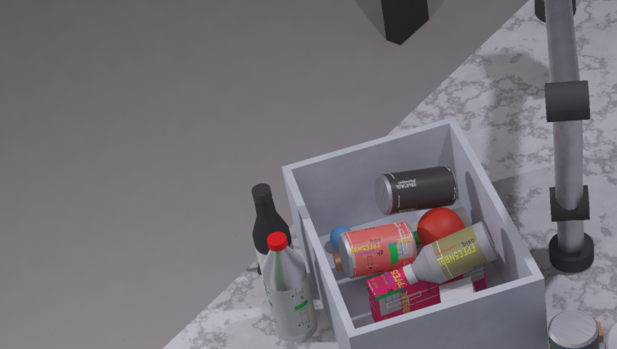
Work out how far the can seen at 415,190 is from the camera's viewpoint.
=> Around 2.36 m
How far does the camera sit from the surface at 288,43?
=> Around 4.08 m
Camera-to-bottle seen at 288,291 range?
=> Around 2.30 m
